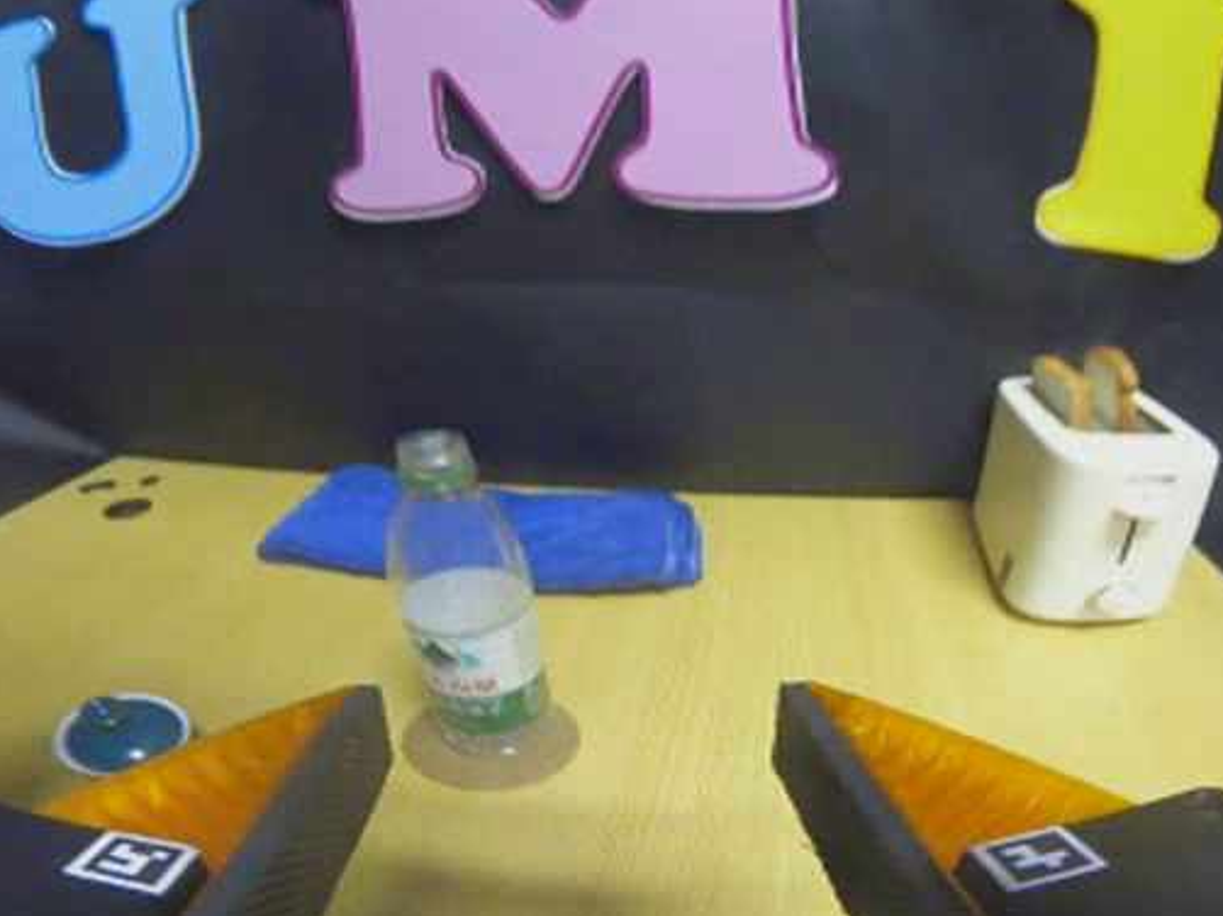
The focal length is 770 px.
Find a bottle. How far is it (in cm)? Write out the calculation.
Pixel: (451, 554)
Endpoints: (403, 611), (526, 574)
Size in pixels = sqrt((526 - 403)^2 + (611 - 574)^2) = 128 px
Actual size ≈ 5.9 cm
Distance from the camera = focal length * actual size / size in pixels = 770 * 5.9 / 128 = 35.5 cm
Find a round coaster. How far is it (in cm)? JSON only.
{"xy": [539, 753], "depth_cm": 39.4}
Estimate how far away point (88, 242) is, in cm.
58.3
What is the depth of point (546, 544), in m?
0.590
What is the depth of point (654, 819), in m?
0.339
